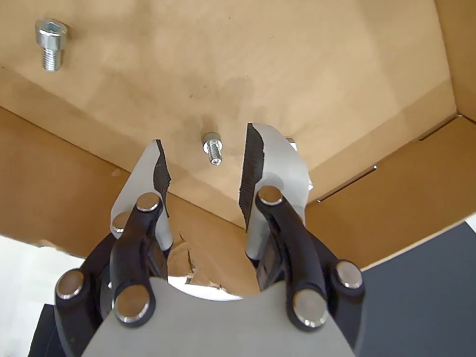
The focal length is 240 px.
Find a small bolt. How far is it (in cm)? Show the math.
Location: (212, 149)
Edges: (208, 133), (218, 165)
Span in the image = sqrt((218 - 208)^2 + (165 - 133)^2) = 34 px
True span ≈ 2.1 cm
Distance from the camera = focal length * true span / span in the image = 240 * 2.1 / 34 = 14.8 cm
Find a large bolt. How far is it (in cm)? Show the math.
Location: (51, 42)
Edges: (48, 71), (52, 19)
Span in the image = sqrt((52 - 48)^2 + (71 - 19)^2) = 52 px
True span ≈ 2.3 cm
Distance from the camera = focal length * true span / span in the image = 240 * 2.3 / 52 = 10.6 cm
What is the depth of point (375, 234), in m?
0.172
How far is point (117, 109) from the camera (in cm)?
13.1
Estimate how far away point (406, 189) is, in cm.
17.2
